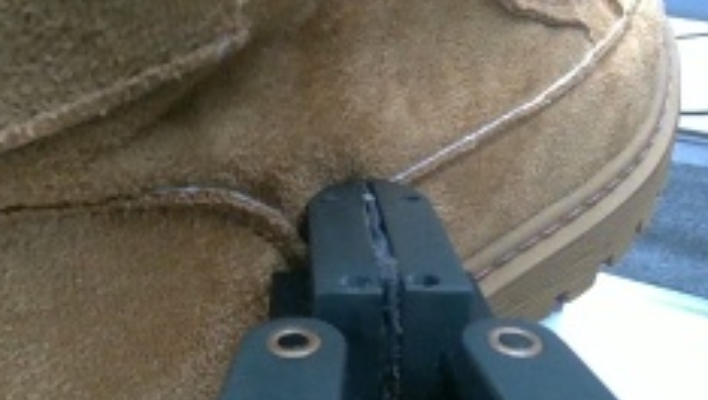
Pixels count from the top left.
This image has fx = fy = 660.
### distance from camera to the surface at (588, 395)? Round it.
Depth: 7 cm.

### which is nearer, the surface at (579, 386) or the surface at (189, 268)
It's the surface at (579, 386).

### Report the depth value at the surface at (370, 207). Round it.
The depth is 11 cm.

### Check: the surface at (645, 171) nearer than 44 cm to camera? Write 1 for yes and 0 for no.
1

